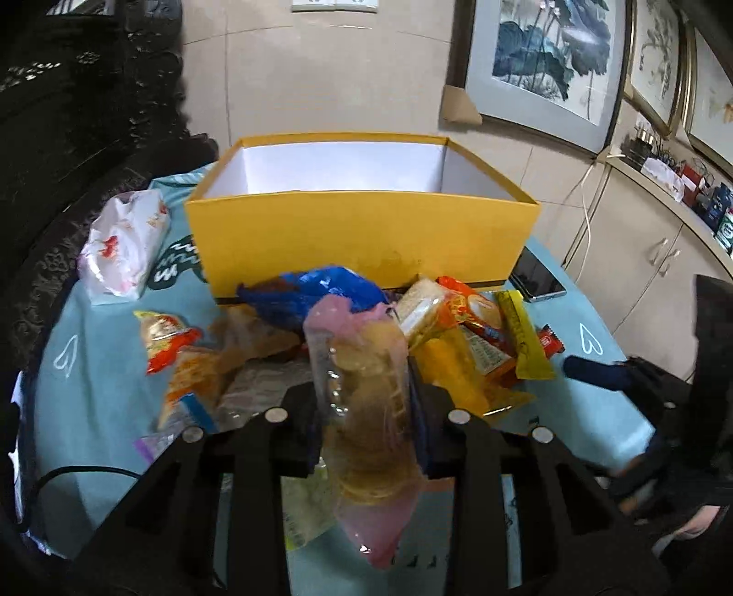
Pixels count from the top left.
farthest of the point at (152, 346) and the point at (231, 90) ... the point at (231, 90)
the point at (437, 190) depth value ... 45.6 centimeters
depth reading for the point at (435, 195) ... 21.1 centimeters
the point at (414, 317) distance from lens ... 22.7 centimeters
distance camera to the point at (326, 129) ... 53.7 centimeters
